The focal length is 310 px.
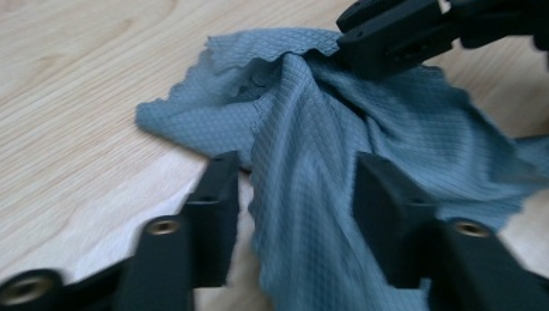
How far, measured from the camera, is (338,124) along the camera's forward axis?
144 mm

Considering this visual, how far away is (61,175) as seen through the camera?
135 mm

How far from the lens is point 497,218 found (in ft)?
0.45

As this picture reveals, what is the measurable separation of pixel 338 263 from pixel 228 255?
0.04 meters

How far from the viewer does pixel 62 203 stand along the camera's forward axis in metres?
0.13

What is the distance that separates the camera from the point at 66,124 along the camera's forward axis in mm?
148

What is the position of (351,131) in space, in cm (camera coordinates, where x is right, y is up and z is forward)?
(3.6, 1.1, 14.6)

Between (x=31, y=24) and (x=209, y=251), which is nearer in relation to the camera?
(x=209, y=251)

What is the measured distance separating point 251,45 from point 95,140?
0.09 m

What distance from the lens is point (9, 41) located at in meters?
0.17

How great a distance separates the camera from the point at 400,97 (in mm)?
154

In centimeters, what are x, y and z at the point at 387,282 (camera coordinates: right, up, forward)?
(2.8, -3.1, 7.5)

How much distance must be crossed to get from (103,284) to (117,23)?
0.18 meters

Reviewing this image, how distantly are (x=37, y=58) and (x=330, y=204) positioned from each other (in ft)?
0.59

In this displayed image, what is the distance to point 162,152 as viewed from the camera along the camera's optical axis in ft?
0.47

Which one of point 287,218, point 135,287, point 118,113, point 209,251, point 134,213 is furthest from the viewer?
point 118,113

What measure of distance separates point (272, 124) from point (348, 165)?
37mm

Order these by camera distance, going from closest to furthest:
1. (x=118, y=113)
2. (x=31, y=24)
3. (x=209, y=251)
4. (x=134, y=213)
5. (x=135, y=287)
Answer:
(x=135, y=287) → (x=209, y=251) → (x=134, y=213) → (x=118, y=113) → (x=31, y=24)

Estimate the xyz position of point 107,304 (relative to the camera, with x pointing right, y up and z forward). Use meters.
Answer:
(-0.033, -0.030, 0.060)

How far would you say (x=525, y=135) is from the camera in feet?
0.54

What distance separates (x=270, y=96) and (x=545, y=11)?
0.334ft

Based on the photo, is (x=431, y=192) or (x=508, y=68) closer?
(x=431, y=192)

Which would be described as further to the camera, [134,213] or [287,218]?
[134,213]
